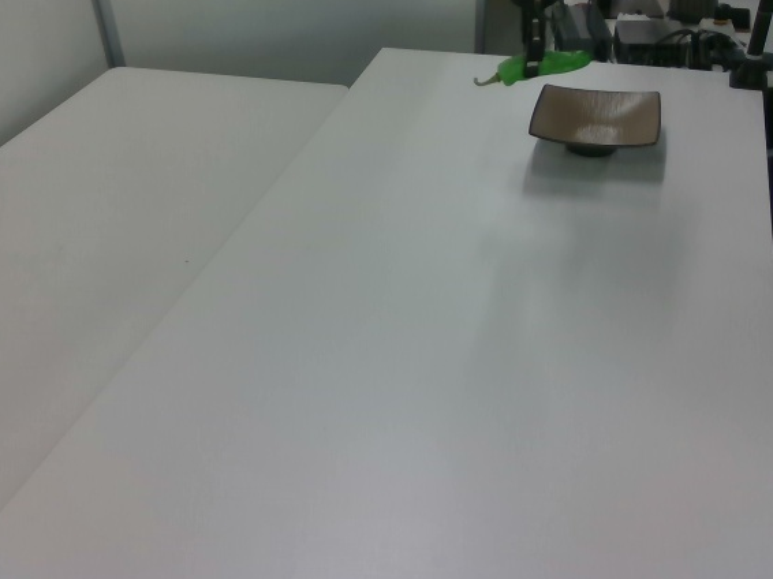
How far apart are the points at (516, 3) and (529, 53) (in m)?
0.078
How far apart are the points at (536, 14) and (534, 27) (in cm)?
2.0
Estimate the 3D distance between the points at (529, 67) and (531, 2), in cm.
12.0
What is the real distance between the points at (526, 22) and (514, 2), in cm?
4.1
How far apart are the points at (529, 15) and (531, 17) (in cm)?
0.6
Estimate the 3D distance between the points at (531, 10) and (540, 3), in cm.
1.6
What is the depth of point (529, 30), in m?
1.276
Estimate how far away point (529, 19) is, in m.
1.257
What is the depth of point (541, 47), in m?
1.263
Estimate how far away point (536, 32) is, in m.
1.253
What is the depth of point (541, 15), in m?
1.250
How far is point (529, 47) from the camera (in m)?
1.264
